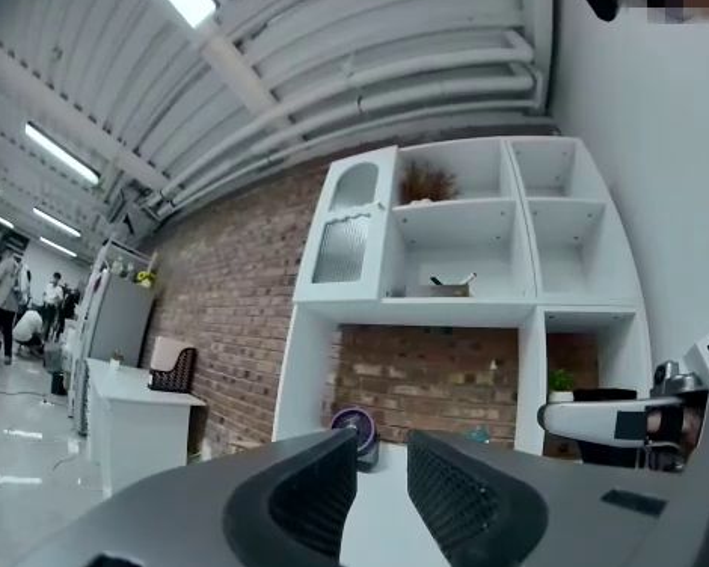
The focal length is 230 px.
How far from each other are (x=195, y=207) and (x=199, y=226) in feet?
1.96

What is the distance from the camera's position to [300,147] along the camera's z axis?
1.59 meters

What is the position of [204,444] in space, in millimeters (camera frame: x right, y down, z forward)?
(-960, 939, 1082)

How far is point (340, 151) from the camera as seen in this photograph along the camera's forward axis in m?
1.60

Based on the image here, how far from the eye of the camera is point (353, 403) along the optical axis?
82.1cm

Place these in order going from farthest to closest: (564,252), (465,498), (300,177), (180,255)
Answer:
(180,255) → (300,177) → (564,252) → (465,498)

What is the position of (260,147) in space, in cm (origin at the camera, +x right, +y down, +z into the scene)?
(-73.0, -105.2, 162.3)

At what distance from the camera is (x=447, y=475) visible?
63mm

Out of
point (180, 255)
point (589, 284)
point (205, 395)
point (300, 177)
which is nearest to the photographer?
point (589, 284)

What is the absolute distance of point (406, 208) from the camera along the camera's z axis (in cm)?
71.1

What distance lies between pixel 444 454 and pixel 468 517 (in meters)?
0.03

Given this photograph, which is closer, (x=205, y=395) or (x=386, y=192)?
(x=386, y=192)

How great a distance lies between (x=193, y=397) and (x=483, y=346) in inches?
66.31

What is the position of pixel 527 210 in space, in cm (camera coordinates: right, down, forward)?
(47.8, -22.5, 53.6)

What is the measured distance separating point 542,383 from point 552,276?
49.7 centimetres

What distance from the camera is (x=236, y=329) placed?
1.29m

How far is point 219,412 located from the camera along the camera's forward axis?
3.657 feet

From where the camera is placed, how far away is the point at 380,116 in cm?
132.1

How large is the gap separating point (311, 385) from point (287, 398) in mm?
130

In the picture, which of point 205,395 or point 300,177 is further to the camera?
point 300,177

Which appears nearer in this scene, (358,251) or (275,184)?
(358,251)

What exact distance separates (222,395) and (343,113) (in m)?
1.82

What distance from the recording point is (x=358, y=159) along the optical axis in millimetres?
912
